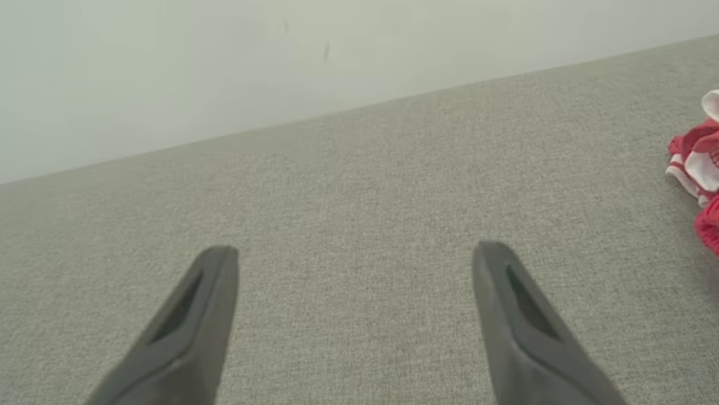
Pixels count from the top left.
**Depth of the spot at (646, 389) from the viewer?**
21.3 centimeters

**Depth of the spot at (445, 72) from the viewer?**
64.3 centimeters

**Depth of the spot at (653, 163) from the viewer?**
33.8 centimeters

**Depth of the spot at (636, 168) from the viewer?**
33.8 centimeters

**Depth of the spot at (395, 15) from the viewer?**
62.2 centimeters

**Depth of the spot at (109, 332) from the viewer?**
31.4 centimeters

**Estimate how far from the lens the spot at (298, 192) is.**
40.2 centimeters

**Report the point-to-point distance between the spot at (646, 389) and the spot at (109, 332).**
26.0 centimeters

